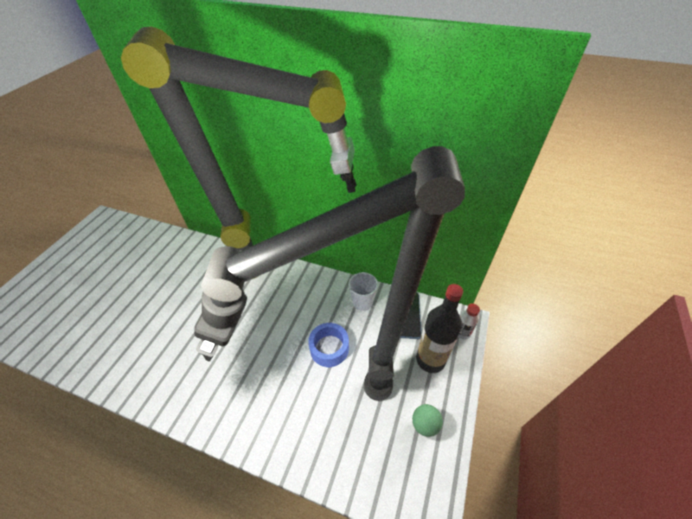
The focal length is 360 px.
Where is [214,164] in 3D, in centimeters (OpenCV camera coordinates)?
(-30.3, -21.9, 83.7)

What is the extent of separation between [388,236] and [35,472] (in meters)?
1.67

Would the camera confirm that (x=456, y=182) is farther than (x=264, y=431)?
No

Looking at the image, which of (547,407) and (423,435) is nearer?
(423,435)

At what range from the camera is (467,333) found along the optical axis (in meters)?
0.94

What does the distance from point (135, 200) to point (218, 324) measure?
2.36 metres

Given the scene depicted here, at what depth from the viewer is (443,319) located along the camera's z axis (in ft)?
2.45

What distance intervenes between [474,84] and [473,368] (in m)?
0.71

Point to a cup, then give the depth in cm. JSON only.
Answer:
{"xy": [362, 287], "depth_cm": 103.6}

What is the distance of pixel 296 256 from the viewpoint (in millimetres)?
463

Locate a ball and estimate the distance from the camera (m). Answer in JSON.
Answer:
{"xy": [427, 420], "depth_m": 0.770}

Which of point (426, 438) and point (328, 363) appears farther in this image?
point (328, 363)

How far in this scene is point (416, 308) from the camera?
1.02 m

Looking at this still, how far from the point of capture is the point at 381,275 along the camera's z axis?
158.2 centimetres

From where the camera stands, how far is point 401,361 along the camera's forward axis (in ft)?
3.04

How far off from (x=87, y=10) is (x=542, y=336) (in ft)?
7.23

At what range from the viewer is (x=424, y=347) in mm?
842

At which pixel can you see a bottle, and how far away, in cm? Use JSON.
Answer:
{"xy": [440, 332], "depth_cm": 76.2}

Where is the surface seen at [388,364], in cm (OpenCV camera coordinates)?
(8.9, 21.7, 74.8)

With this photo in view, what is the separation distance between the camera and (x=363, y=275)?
3.294 ft
